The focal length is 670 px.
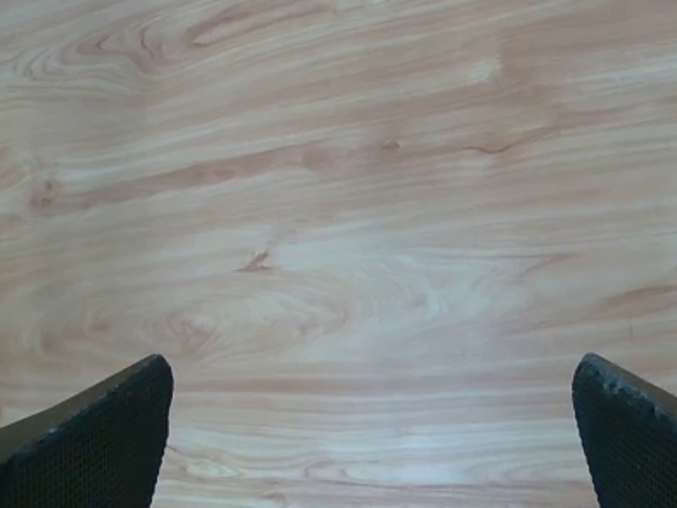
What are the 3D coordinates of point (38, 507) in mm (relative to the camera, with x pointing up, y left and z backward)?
(-35, 42, -93)

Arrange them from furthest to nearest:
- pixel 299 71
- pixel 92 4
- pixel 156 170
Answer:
1. pixel 92 4
2. pixel 156 170
3. pixel 299 71

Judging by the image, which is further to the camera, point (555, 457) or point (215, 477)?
point (215, 477)

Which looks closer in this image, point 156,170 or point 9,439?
point 9,439

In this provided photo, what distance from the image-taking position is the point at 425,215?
1.231 ft

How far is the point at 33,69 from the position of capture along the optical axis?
528 mm

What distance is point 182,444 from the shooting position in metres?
0.439

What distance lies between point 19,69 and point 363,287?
0.340 meters

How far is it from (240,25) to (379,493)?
0.304 metres

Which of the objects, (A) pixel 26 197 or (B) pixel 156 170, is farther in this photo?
(A) pixel 26 197

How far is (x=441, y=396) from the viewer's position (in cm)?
36.3

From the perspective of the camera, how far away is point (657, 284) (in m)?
0.318

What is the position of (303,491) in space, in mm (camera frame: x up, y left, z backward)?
(-143, 21, -396)

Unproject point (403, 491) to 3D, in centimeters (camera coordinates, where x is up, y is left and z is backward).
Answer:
(-13.4, -3.7, -36.8)

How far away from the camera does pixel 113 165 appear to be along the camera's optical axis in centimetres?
48.5

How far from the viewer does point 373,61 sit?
15.64 inches

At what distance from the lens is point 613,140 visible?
0.332 metres

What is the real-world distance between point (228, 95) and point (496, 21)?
177 mm

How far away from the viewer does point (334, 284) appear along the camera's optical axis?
398 millimetres

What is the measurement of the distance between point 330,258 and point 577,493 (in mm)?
188

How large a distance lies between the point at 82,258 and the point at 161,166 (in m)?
0.094

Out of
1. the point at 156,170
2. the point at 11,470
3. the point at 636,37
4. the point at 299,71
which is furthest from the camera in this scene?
the point at 156,170

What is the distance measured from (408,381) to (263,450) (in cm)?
10.7
